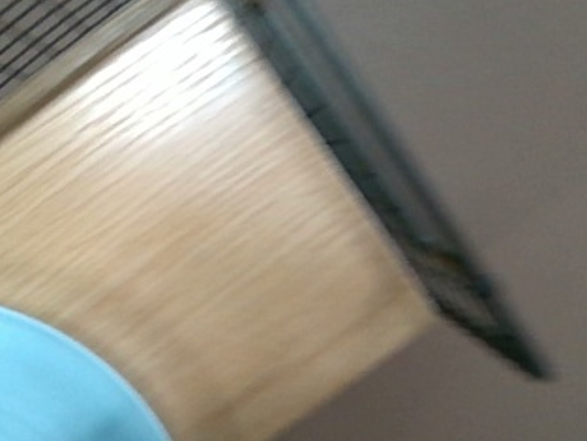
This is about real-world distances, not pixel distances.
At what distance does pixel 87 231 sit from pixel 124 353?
0.144ft

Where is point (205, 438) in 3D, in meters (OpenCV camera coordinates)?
(-0.031, 0.077, 0.252)

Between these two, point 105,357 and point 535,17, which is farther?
point 535,17

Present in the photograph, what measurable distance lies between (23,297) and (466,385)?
286 millimetres

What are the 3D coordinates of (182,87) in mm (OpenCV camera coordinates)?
(-37, -44, 241)

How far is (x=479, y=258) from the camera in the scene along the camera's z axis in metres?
0.432

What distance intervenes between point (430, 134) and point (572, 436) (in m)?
0.205

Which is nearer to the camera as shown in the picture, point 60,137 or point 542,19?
point 60,137

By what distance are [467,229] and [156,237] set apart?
0.237 meters

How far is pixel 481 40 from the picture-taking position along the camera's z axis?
16.60 inches

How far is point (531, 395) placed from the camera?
1.446ft

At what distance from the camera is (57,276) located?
24.3 centimetres

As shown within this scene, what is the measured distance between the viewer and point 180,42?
0.787ft

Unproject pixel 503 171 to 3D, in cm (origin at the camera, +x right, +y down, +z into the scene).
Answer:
(12.2, -2.8, 42.9)

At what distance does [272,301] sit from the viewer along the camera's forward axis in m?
0.249

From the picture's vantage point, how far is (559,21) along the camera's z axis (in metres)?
0.423

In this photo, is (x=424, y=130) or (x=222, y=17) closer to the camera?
(x=222, y=17)

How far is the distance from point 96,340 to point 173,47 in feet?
0.335

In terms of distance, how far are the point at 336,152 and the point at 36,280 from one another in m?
0.110

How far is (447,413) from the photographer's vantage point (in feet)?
1.439

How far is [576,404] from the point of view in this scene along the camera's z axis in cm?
44.3
